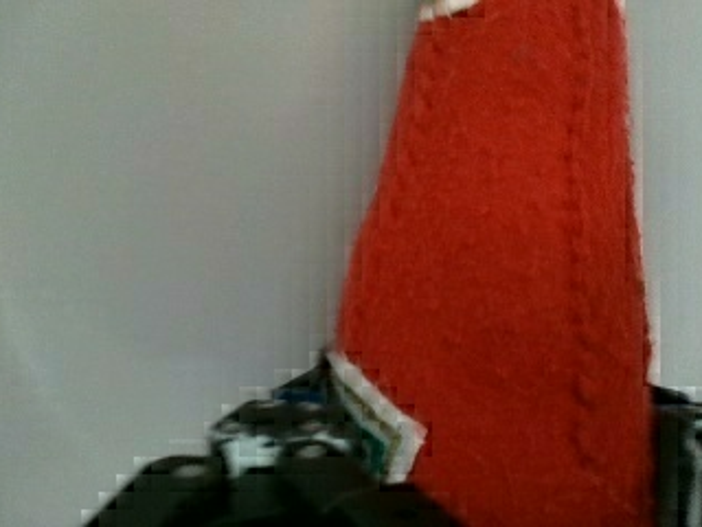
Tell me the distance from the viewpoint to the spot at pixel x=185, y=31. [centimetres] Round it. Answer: 16 cm
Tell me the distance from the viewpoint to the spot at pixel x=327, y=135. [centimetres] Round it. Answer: 17 cm
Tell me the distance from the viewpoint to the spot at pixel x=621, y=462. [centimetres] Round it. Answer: 14 cm
